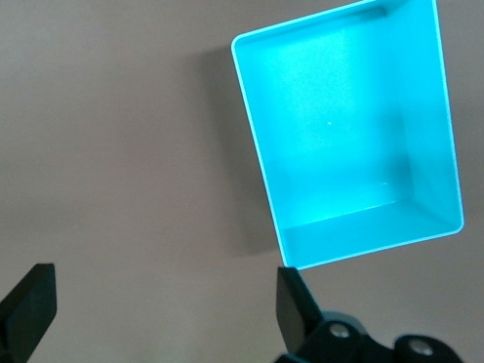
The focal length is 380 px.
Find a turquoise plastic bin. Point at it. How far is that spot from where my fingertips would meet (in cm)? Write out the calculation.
Where the fingertips would meet: at (169, 274), depth ≈ 16.4 cm
Turquoise plastic bin: at (342, 84), depth ≈ 55.2 cm
Forward = object depth - fingertip depth = 55.2 - 16.4 = 38.8 cm
Right of the fingertips ≈ 22.8 cm
Down from the fingertips ≈ -13.7 cm
Straight-line distance = √(forward² + right² + down²) = √(38.8² + 22.8² + (-13.7)²) = 47.0 cm
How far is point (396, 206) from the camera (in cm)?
57.6
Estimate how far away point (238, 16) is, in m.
0.536
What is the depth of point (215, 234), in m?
0.610
